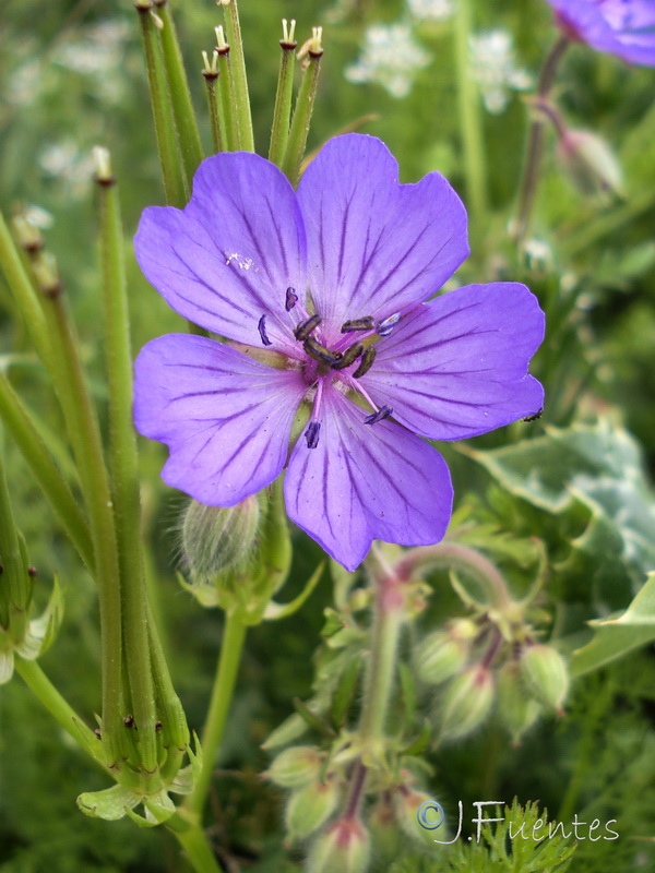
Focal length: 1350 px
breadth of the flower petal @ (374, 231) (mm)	15
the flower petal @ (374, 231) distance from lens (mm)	114
